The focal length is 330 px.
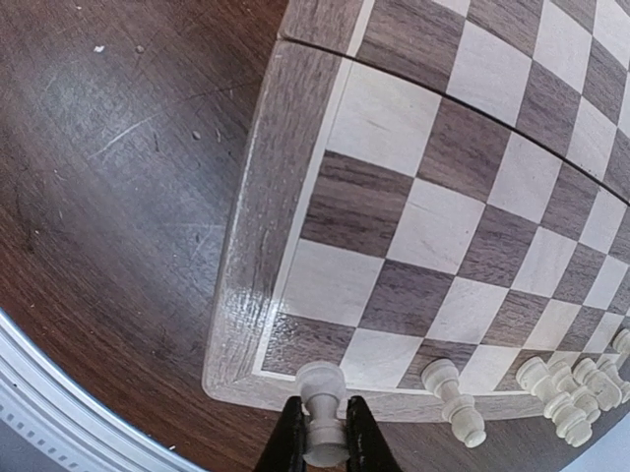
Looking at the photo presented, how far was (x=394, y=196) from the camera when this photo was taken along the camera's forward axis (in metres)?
0.11

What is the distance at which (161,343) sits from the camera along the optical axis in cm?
14.6

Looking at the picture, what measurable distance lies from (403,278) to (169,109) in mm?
107

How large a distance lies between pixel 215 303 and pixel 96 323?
81 millimetres

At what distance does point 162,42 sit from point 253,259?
0.09 meters

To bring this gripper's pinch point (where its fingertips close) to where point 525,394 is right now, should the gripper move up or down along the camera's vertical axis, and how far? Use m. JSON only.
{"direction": "down", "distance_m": 0.041}

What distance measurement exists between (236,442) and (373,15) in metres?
0.23

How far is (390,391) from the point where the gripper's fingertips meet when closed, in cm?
5.8

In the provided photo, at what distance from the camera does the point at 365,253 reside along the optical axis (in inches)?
4.42

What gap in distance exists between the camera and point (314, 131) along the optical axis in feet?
0.32

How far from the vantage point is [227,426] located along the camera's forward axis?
6.70 inches

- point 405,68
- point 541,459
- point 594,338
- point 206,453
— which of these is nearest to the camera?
point 405,68

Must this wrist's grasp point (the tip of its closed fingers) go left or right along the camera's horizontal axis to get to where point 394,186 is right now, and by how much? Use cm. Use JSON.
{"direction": "right", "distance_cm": 2.2}

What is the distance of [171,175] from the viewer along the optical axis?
12.1cm

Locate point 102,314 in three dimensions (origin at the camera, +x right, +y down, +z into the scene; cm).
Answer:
(-10.7, 4.0, 13.8)

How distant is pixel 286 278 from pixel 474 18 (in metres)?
0.11

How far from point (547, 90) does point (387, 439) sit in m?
0.21

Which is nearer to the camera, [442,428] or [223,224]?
[223,224]

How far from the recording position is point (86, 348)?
144 mm

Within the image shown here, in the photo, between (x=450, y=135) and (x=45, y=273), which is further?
(x=45, y=273)

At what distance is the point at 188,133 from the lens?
11.6 centimetres

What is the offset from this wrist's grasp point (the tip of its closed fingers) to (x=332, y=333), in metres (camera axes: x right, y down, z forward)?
(0.003, -0.017, 0.030)

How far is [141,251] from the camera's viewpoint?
0.13 m

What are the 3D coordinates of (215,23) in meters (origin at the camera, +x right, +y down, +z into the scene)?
(-0.039, -0.078, 0.103)

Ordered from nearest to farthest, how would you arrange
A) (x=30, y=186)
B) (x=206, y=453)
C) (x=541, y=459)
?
(x=30, y=186), (x=206, y=453), (x=541, y=459)

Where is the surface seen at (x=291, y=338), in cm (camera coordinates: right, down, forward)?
(-1.0, 4.0, 12.2)
